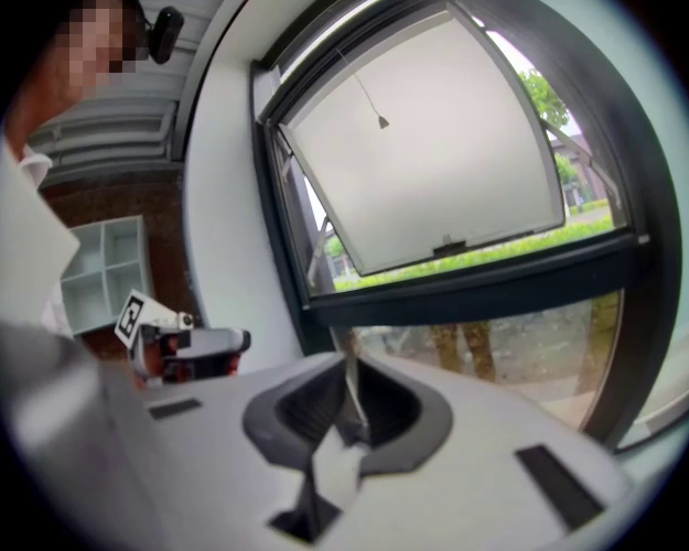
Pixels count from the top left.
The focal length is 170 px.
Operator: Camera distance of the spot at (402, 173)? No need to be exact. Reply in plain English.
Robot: From the lens, the spot at (402, 173) is about 19 inches away.
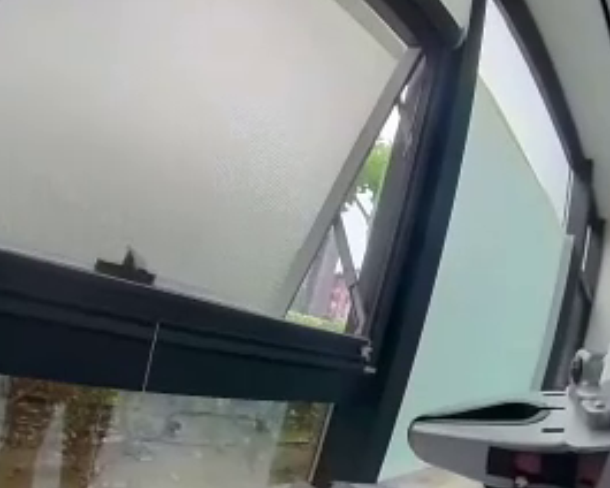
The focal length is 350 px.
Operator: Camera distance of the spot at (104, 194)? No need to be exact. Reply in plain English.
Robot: From the lens, the spot at (104, 194) is about 24 inches away.
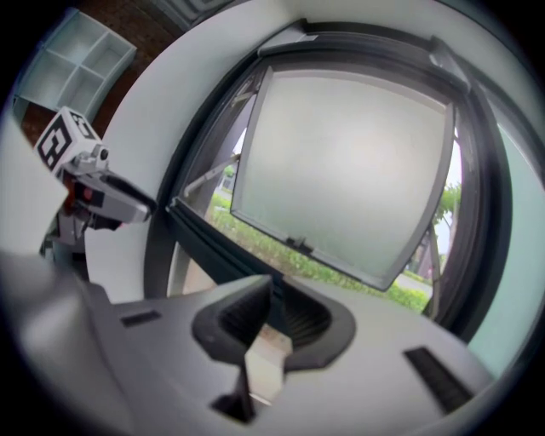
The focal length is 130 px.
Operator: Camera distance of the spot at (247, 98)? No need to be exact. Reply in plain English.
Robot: From the lens, the spot at (247, 98) is about 18 inches away.
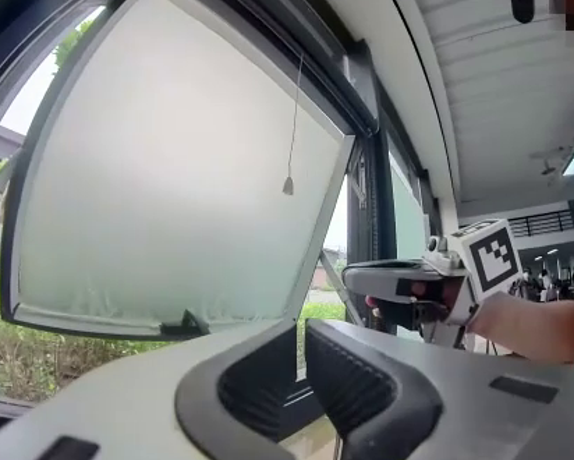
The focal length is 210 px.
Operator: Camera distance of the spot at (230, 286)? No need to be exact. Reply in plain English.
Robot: From the lens, the spot at (230, 286) is about 23 inches away.
